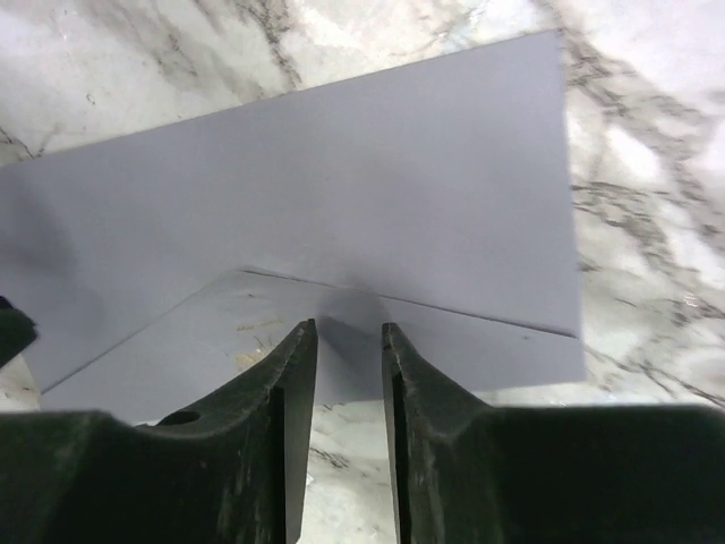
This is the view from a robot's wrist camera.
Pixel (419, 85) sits 13.3 cm from the camera.
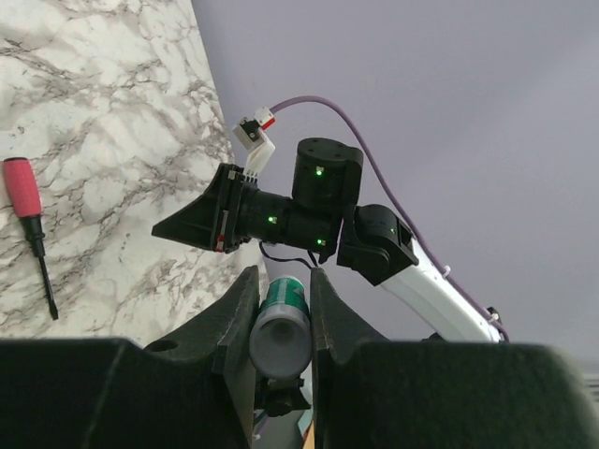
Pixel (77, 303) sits 39.9 cm from the camera.
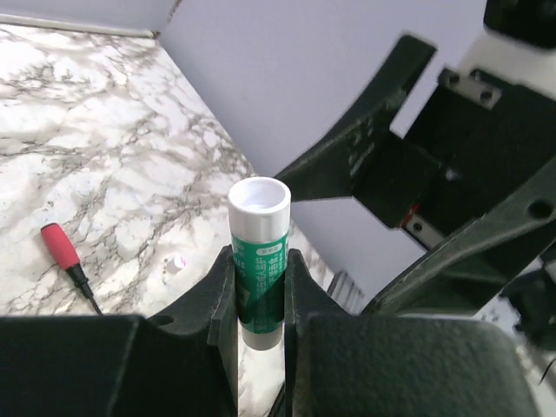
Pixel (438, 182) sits 20.0 cm from the camera.
